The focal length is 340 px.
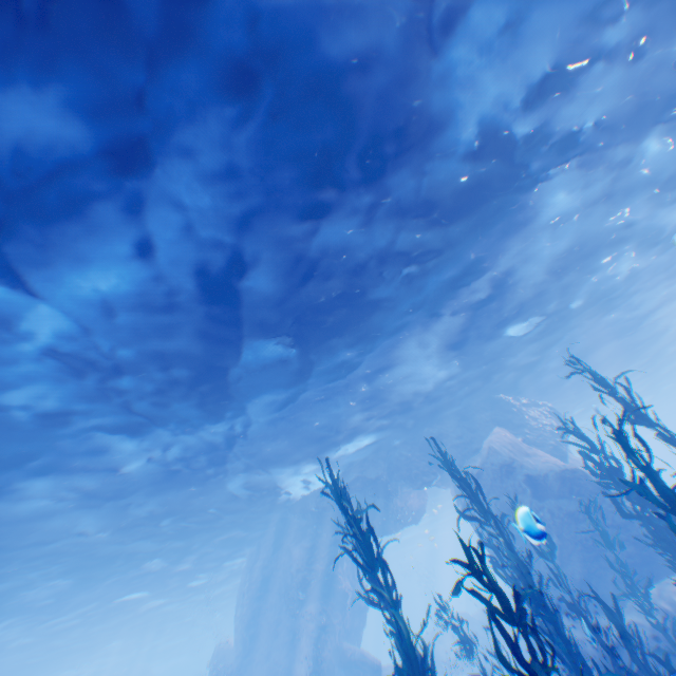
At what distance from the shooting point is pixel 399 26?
592cm

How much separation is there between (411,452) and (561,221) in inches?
545

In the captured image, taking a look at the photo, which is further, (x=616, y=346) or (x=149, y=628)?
(x=149, y=628)

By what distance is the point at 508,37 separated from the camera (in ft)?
21.8

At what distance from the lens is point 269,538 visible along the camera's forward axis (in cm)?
2355

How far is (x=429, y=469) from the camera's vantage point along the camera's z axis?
753 inches

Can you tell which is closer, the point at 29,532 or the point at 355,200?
the point at 355,200

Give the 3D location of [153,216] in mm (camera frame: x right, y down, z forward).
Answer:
(-3662, -2424, 6715)

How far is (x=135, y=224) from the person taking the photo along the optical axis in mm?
6711

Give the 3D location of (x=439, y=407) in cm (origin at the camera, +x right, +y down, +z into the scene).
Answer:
(566, 384, 1878)

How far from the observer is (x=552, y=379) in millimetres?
22125

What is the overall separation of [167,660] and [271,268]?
246ft

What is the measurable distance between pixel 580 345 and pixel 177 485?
73.5ft

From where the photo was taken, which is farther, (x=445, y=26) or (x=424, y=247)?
(x=424, y=247)

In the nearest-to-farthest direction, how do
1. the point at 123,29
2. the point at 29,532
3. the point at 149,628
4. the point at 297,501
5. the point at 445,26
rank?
the point at 123,29
the point at 445,26
the point at 29,532
the point at 297,501
the point at 149,628

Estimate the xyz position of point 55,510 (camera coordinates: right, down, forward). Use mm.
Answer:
(-10769, 6582, 12883)

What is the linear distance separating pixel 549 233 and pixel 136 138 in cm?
1197

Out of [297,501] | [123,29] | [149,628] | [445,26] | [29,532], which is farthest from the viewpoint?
[149,628]

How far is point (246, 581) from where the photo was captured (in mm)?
23609

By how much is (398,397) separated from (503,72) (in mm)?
12402

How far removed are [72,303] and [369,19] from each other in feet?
26.3

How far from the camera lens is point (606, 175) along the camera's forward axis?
34.0ft

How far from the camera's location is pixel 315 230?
820 cm
